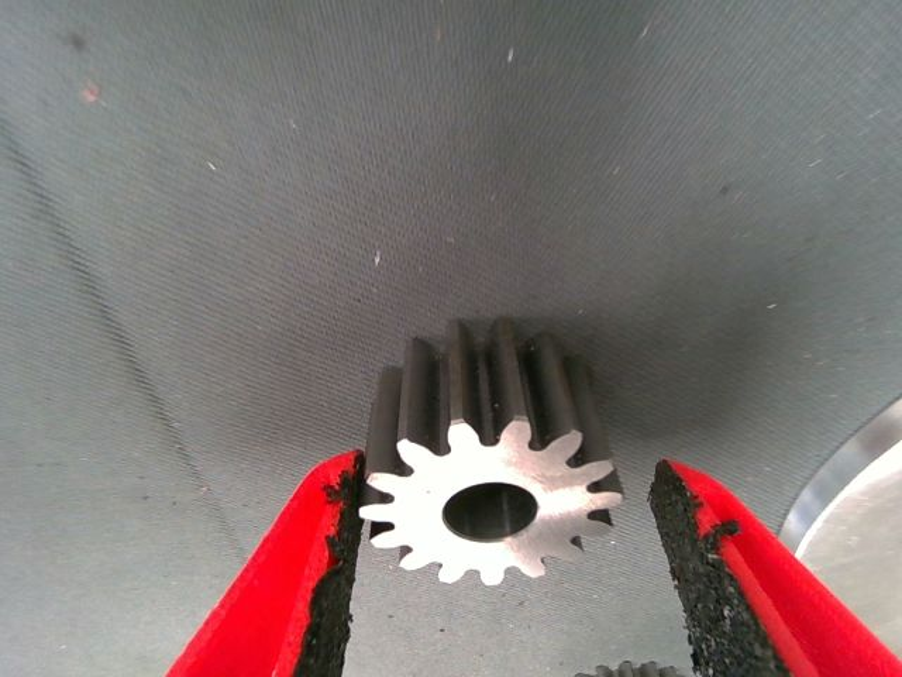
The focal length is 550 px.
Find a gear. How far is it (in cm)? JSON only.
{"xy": [489, 468], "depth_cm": 7.9}
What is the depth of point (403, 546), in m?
0.09
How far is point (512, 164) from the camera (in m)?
0.08
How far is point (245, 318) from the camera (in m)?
0.09
